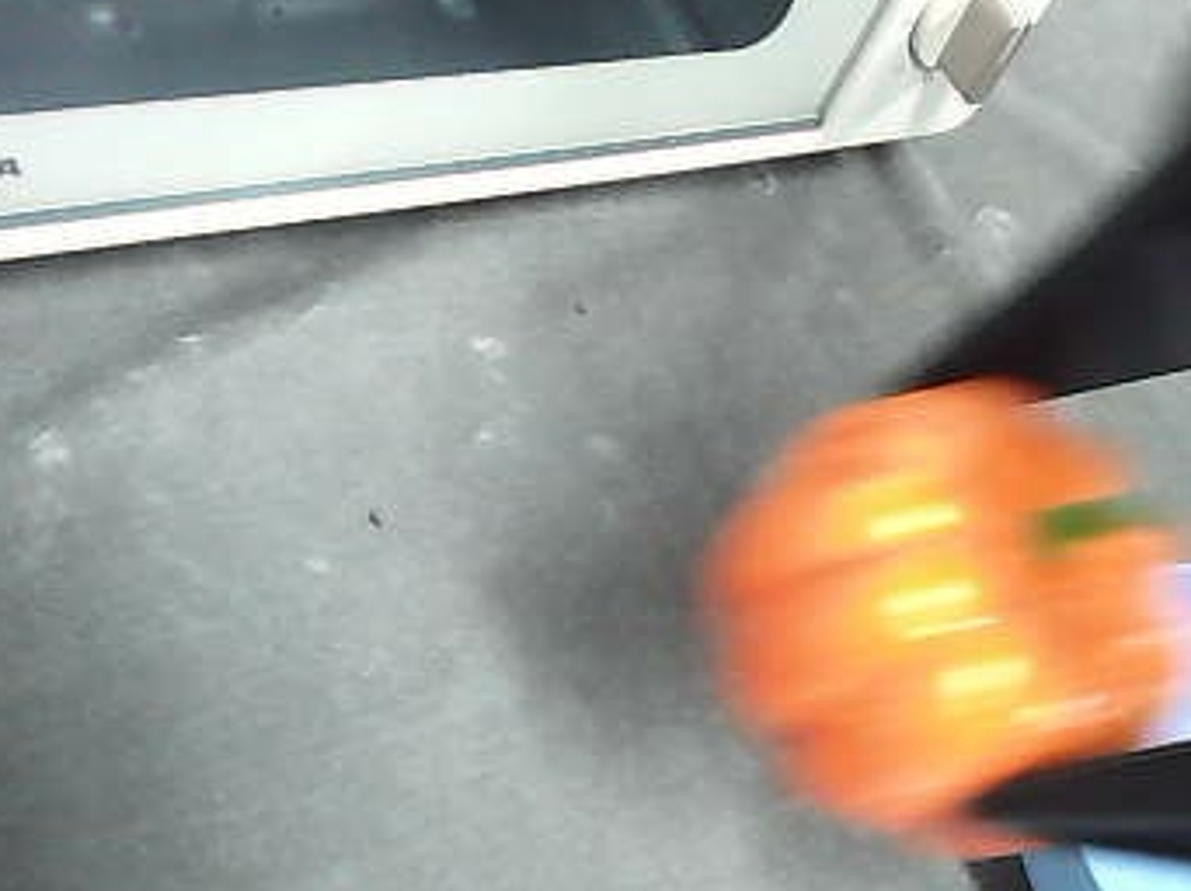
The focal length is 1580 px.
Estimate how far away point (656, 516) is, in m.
0.441
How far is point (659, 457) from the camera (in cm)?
45.1
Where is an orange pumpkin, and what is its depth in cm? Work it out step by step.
Pixel: (945, 610)
Edge pixels: (798, 440), (1071, 757)
Size in pixels = √((1071 − 798)² + (757 − 440)²) = 418 px
True size ≈ 6.6 cm
Depth = focal length × true size ÷ size in pixels = 1580 × 6.6 ÷ 418 = 24.9 cm
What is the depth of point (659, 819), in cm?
39.7
